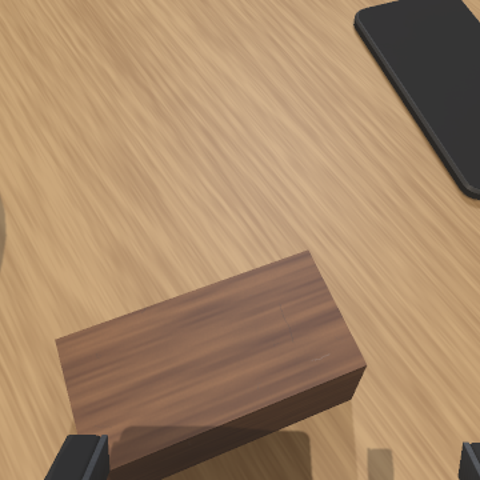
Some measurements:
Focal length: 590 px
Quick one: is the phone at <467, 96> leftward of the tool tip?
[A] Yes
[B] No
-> B
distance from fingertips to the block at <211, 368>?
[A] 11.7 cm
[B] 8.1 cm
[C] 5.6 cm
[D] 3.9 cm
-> B
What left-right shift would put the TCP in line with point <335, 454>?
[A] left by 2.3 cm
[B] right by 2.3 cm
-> B
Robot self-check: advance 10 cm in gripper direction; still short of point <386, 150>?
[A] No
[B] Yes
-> B
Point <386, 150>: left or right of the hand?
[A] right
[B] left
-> A
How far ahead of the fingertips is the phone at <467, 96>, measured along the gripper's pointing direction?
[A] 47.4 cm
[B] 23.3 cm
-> B
